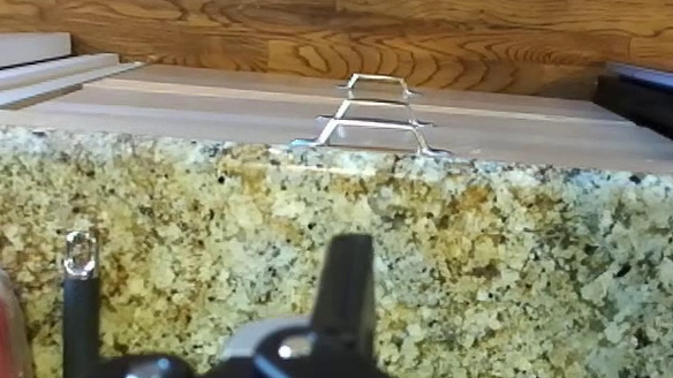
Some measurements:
closest to cam between pixel x=565, y=281 and pixel x=329, y=52?
A) pixel x=329, y=52 B) pixel x=565, y=281

B

Please tell me the depth of the granite countertop at x=569, y=266 as seen from the camera.
A) 27.5 centimetres B) 87.7 centimetres C) 59.6 centimetres D) 40.5 centimetres

C

Tell me the distance from the camera to pixel x=174, y=364.
A) 11.4 centimetres B) 6.3 centimetres C) 20.8 centimetres

A

What depth would a depth sensor at the camera report for pixel x=40, y=179?
A) 60.6 centimetres B) 29.7 centimetres

A

Does the gap between the lens and pixel x=188, y=12 exceed 100 centimetres?
A) No B) Yes

B

i need the depth for pixel x=267, y=278
A) 105.8 centimetres B) 61.3 centimetres C) 35.5 centimetres

B

How far is pixel x=394, y=196 from me, looking through this camera?
A) 16.1 centimetres B) 30.8 centimetres C) 59.0 centimetres

C

